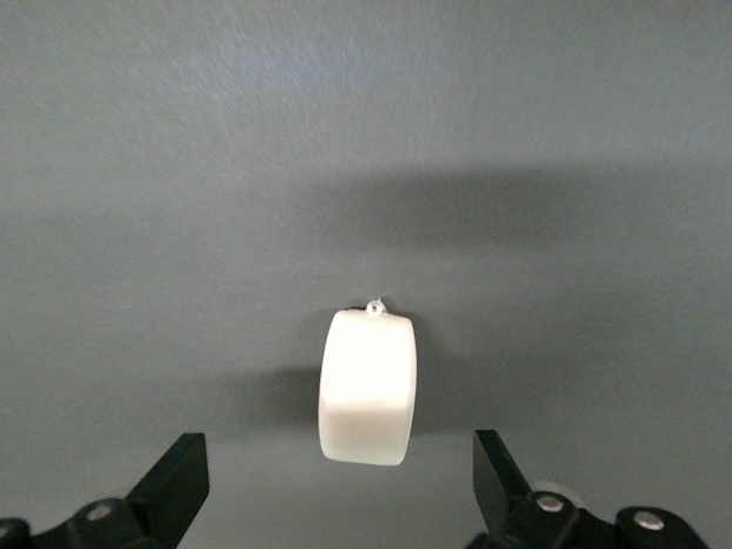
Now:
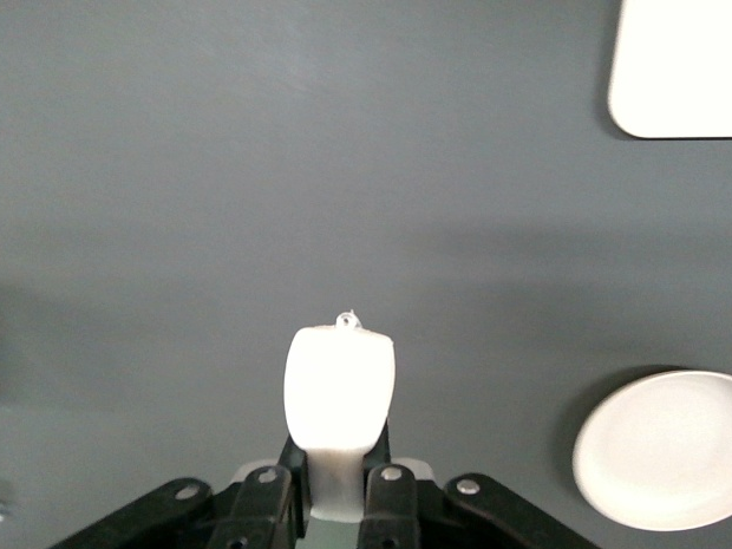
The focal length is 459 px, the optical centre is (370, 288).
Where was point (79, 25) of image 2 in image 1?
out of view
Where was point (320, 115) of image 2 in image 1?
[480, 293]
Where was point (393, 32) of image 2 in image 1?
[653, 119]
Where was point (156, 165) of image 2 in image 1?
[134, 402]
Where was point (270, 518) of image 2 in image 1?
on the gripper
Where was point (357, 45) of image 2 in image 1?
[568, 151]
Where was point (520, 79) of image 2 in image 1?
out of view
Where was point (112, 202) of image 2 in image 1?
[51, 469]
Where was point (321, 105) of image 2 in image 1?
[484, 275]
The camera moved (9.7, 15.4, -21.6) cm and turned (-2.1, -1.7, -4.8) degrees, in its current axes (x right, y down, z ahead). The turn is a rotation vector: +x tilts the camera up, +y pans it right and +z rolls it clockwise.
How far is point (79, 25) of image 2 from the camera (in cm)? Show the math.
Same point in image 1: out of view, so can't triangulate
Estimated depth ≈ 39.9 cm
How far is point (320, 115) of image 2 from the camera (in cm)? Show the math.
Same point in image 1: (480, 293)
Lens distortion: small
With the camera's turn undone = (480, 293) rotated by (2.1, 1.7, 4.8) degrees = (494, 286)
Parallax in x = 494 - 320 = 174 px
Pixels from centre = 494 - 370 = 124 px
Depth = (focal length * move right - pixels from centre * move ahead) / parallax = (459 * 9.7 - 124 * (-21.6)) / 174 = (4452.3 - (-2678.4)) / 174 = 7130.7 / 174 = 41.0 cm
